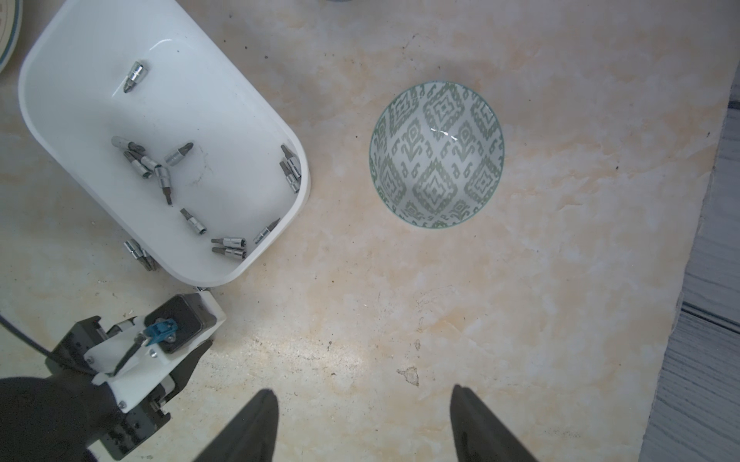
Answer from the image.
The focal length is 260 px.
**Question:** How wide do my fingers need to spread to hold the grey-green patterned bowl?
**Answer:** ~12.0 centimetres.

